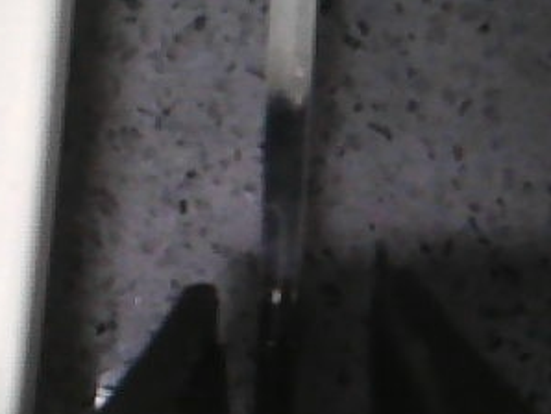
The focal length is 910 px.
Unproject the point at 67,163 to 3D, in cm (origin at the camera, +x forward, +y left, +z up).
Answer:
(13.8, 3.1, 0.7)

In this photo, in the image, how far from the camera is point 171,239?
0.136 metres

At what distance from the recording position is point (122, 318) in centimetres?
13.7

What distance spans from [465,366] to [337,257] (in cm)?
4.3

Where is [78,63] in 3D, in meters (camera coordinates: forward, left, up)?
(0.138, 0.030, 0.022)

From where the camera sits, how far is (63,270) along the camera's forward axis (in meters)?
0.138

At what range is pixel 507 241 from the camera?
0.129 metres

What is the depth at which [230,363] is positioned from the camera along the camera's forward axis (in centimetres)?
13.4

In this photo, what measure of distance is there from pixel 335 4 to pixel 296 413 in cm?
5.9

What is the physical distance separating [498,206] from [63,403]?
0.226 ft

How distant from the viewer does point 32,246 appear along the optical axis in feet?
0.405

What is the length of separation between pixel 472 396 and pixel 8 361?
6.5 cm

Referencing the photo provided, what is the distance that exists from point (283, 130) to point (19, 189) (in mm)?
40

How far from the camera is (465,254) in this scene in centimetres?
13.0

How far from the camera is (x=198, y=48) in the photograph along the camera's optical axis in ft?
0.445

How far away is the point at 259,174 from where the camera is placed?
0.134 metres

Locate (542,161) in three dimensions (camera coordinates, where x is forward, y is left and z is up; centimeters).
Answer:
(12.8, -3.8, 0.6)

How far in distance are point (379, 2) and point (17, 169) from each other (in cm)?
5.9
